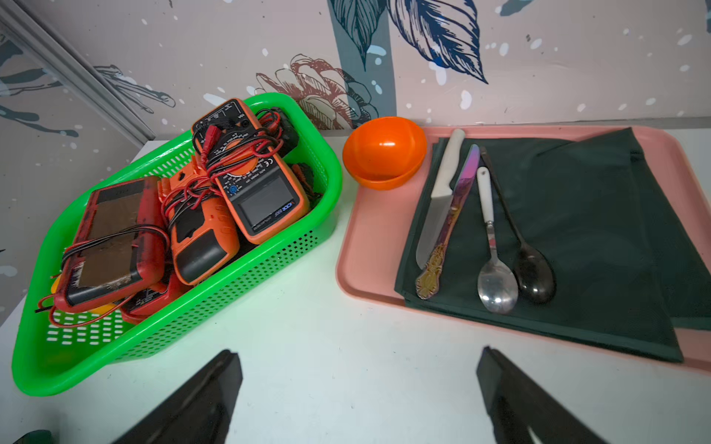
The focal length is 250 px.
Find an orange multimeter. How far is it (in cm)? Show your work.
Pixel: (260, 187)
Edge pixels: (219, 186), (277, 152)
Apparent span = sqrt((277 - 219)^2 + (186 - 152)^2) = 67 px
True span: about 7.7 cm
Distance from the camera = focal length * true span / apparent span = 250 * 7.7 / 67 = 28.7 cm
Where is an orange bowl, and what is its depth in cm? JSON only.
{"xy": [386, 145], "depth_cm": 37.1}
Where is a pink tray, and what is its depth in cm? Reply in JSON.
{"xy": [376, 235], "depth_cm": 33.4}
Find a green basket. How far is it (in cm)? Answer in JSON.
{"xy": [67, 352], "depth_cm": 27.0}
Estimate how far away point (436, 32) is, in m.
0.35
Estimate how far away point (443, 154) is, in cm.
36.2
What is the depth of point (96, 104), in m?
0.54
